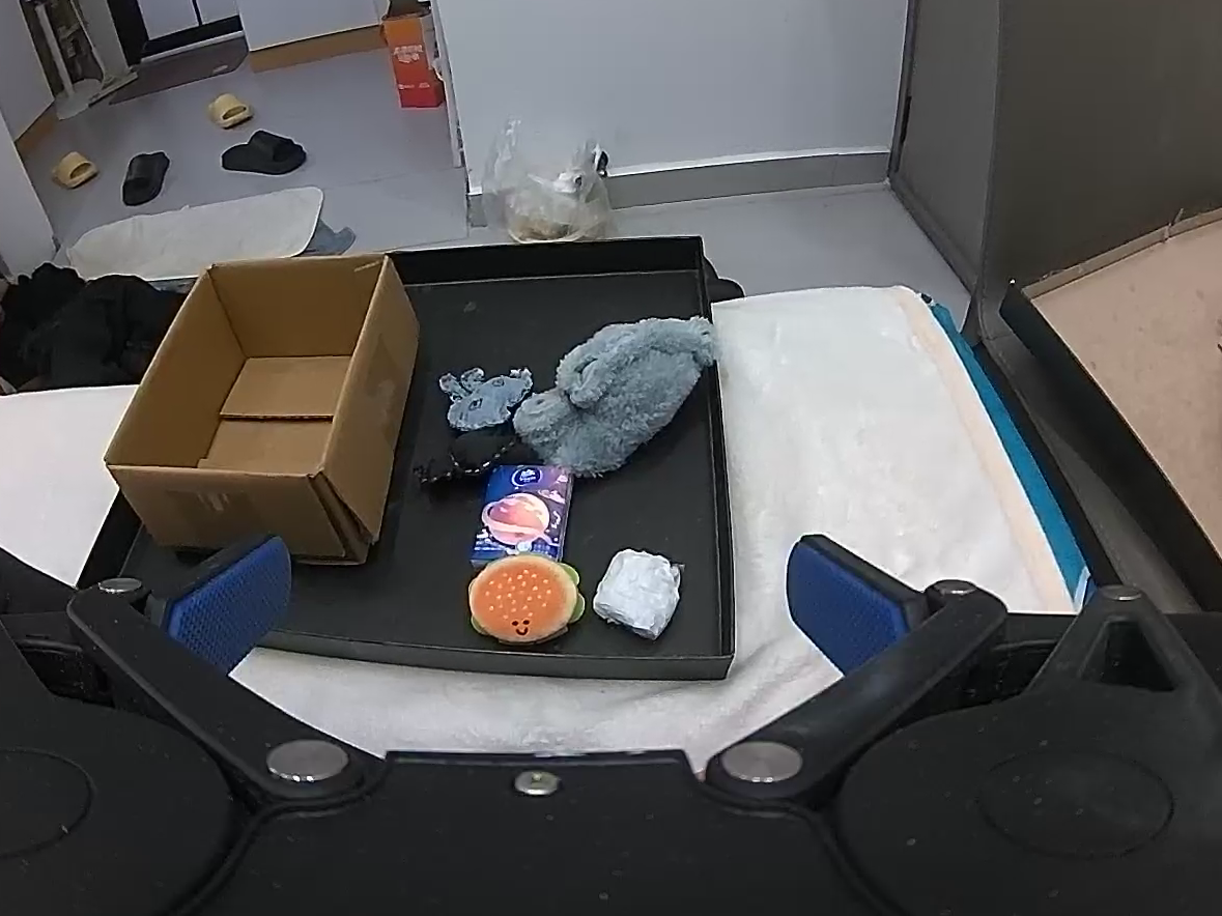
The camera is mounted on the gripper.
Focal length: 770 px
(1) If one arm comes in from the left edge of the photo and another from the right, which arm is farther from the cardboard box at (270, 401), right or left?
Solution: right
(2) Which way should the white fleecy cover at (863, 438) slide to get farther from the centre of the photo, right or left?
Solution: right
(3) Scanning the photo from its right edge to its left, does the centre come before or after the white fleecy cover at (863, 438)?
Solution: after
